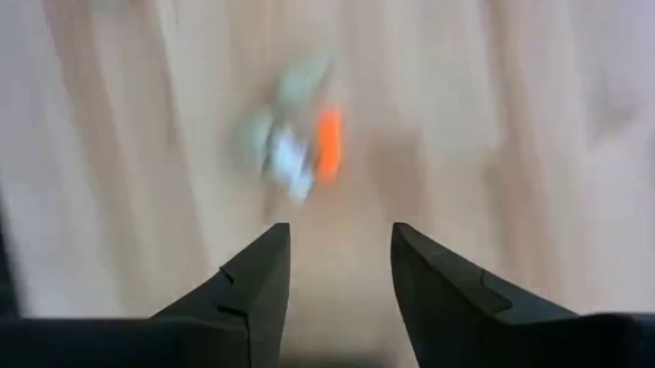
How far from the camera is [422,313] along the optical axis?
85 mm

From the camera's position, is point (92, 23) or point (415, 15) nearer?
point (415, 15)

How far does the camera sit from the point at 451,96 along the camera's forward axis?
0.637 ft

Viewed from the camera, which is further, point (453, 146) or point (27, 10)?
point (27, 10)

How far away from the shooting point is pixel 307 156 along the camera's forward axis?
200mm

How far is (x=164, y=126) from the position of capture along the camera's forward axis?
21.5 centimetres

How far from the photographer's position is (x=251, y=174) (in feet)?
0.693

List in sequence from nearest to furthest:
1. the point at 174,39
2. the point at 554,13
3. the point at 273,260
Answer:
the point at 273,260 < the point at 554,13 < the point at 174,39

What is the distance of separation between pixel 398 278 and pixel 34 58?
0.853 ft

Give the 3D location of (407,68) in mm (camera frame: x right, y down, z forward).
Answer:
(43, -62, 195)

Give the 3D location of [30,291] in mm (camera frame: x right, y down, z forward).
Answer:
(-202, 73, 238)

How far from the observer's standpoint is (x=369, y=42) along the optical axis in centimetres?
19.6

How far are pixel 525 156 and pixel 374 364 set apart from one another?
0.143 meters

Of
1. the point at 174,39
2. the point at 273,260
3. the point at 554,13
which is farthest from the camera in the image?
the point at 174,39

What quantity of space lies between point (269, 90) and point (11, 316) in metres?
0.236

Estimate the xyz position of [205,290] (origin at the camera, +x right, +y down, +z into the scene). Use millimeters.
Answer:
(-22, 20, 66)

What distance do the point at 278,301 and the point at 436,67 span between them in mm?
157

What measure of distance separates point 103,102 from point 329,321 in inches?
7.55

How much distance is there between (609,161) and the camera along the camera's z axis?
18.8 cm

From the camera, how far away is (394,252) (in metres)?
0.102

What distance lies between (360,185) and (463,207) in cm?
5.6

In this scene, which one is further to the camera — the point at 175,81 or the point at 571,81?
the point at 175,81

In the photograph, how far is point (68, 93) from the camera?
0.220 metres
